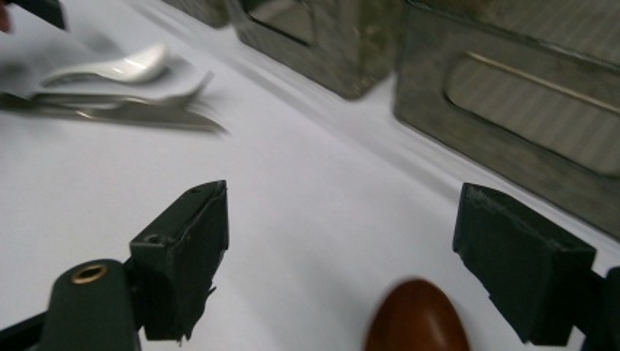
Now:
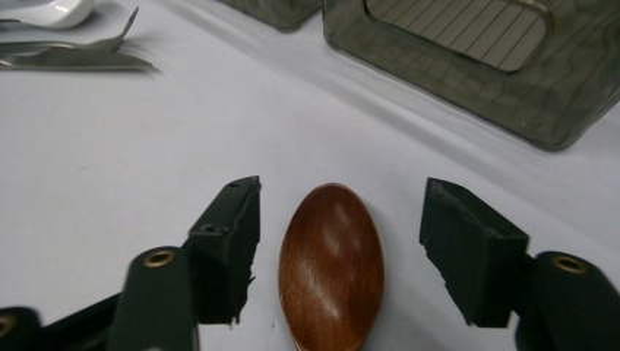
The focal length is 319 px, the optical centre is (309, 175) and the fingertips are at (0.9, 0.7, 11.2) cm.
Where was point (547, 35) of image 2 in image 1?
out of view
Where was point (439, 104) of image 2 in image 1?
[513, 188]
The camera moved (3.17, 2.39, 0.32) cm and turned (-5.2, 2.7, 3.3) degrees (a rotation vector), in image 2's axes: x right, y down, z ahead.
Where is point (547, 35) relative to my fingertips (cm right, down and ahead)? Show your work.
Same point in image 1: out of view, so can't triangulate
Depth ≈ 11.8 cm
Right of the camera = (x - centre x) × depth / focal length = (547 - 309) × 11.8 / 319 = 8.8 cm
Down from the camera = (y - centre y) × depth / focal length = (35 - 175) × 11.8 / 319 = -5.2 cm
From the fingertips = (right, down, depth) - fingertips = (8.8, -5.2, 11.8) - (0.9, 0.7, 11.2) = (7.9, -5.9, 0.6) cm
Between the fingers? no
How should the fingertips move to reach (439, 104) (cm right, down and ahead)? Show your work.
Same point in image 1: (513, 188)
Lens distortion: small
With the camera's turn undone = (513, 188) rotated by (5.2, -2.7, -3.3) degrees = (492, 148)
Parallax in x = 492 - 439 = 53 px
Pixels from centre = 492 - 309 = 183 px
Depth = (focal length × move right - pixels from centre × move ahead) / parallax = (319 × 3.17 - 183 × 0.32) / 53 = (1011.23 - 58.56) / 53 = 952.67 / 53 = 18.0 cm
Right of the camera = (x - centre x) × depth / focal length = (439 - 309) × 18.0 / 319 = 7.3 cm
Down from the camera = (y - centre y) × depth / focal length = (104 - 175) × 18.0 / 319 = -4.0 cm
From the fingertips = (right, down, depth) - fingertips = (7.3, -4.0, 18.0) - (0.9, 0.7, 11.2) = (6.4, -4.7, 6.8) cm
Between the fingers? no
